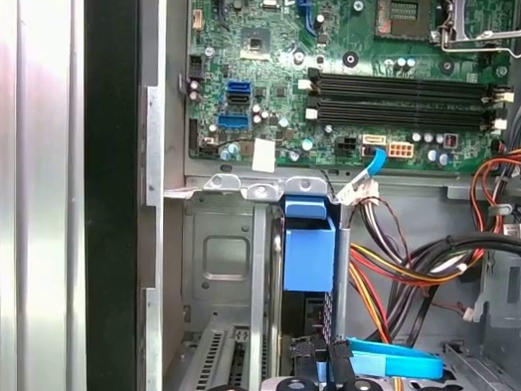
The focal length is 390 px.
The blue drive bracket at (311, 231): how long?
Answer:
4.1 cm or so.
